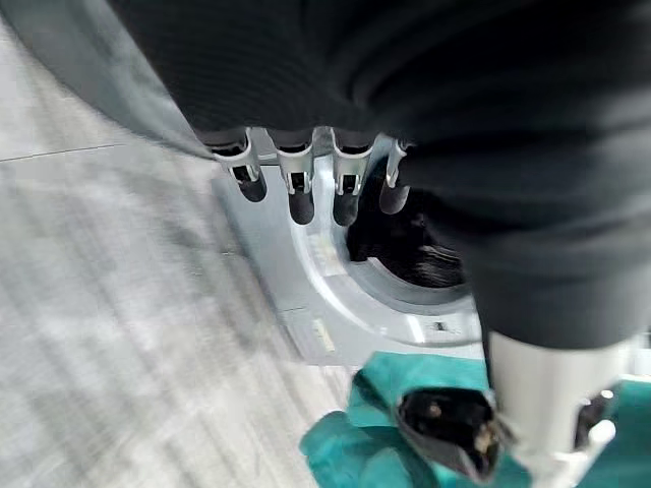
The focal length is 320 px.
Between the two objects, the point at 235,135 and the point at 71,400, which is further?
the point at 71,400

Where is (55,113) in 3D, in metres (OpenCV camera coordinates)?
(-0.481, -0.255, 0.550)

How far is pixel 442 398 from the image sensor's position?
4.12 inches

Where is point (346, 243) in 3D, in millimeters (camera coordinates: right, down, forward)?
(24, -35, 621)

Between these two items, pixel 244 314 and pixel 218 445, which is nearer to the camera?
pixel 218 445

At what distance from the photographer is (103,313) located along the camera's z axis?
1.785 feet

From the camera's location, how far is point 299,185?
0.529 ft

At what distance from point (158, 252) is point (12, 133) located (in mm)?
278

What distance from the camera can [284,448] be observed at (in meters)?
0.75

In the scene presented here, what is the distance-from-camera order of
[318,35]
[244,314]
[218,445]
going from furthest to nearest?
[244,314] → [218,445] → [318,35]

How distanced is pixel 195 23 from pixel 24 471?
645mm

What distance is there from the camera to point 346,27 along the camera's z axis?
0.06m

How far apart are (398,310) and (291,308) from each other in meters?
0.26

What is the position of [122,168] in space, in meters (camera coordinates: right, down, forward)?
(-0.405, -0.178, 0.614)

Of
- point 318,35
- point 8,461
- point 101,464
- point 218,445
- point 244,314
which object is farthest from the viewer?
point 244,314

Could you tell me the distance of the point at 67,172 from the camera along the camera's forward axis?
21.60 inches

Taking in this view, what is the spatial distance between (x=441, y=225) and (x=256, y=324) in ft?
2.41

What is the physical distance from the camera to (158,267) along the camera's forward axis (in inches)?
24.56

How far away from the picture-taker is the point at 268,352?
76.8 centimetres

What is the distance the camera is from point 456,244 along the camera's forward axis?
0.07 meters

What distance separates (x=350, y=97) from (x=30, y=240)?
636 mm

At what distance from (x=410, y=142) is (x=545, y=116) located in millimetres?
27

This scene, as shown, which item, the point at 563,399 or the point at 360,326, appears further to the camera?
the point at 360,326
